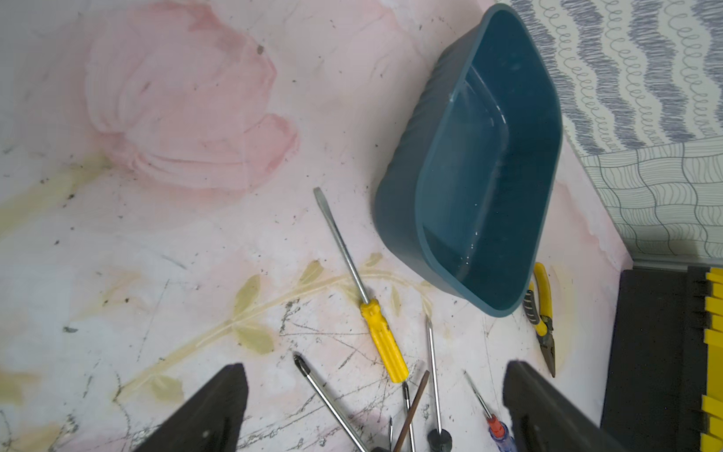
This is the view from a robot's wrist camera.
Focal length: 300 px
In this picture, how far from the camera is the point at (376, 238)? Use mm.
Somewhere near 253 mm.
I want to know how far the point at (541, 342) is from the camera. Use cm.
About 40.7 cm.
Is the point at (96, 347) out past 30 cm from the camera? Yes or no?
no
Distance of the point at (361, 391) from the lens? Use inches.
The point at (361, 391) sits about 9.7 in away.
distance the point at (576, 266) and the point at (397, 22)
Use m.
Close to 0.471 m.
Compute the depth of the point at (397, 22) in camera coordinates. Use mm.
It's roughly 265 mm from the lens.
